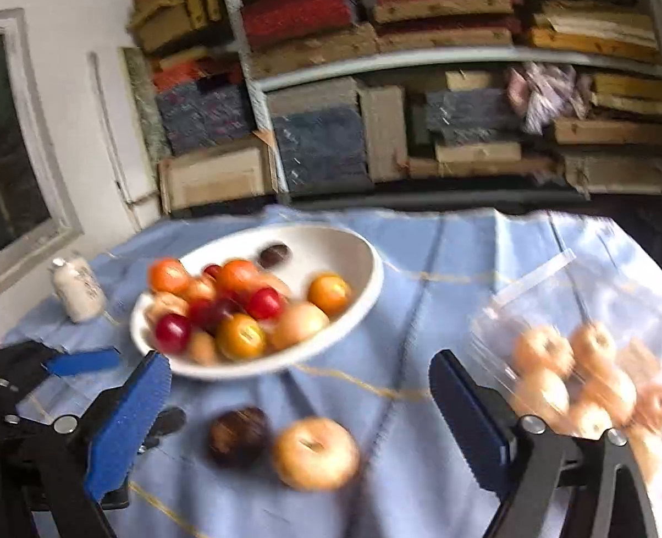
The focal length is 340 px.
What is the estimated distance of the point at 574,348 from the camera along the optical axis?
18.6 centimetres

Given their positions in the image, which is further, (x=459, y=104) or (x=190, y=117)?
(x=190, y=117)

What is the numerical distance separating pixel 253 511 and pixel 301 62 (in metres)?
1.40

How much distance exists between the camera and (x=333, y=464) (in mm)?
158

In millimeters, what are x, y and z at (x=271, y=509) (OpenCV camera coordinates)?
(-31, 142, 160)

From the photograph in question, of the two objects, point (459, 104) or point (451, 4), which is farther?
point (459, 104)

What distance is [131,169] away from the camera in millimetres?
1422

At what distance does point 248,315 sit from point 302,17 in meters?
1.21

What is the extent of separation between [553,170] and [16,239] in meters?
2.23

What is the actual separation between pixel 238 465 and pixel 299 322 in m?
0.12

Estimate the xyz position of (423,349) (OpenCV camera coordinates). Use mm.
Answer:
(71, 61, 245)

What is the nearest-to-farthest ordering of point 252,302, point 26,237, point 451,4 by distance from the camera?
point 252,302, point 451,4, point 26,237

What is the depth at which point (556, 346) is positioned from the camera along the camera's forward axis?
0.19 m

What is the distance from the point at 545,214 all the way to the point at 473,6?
985mm

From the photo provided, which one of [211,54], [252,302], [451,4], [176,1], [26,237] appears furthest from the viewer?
[211,54]

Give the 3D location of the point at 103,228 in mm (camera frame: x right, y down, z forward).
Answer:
(-1061, -191, 1317)

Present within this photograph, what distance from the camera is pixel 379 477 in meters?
0.16

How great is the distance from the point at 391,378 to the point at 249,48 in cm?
143.0

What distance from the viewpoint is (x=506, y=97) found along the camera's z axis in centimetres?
105.2

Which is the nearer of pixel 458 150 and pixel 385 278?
pixel 385 278

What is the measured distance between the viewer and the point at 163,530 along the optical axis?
0.14 m

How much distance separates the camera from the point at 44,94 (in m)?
0.91

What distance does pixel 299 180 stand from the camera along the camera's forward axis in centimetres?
148.7
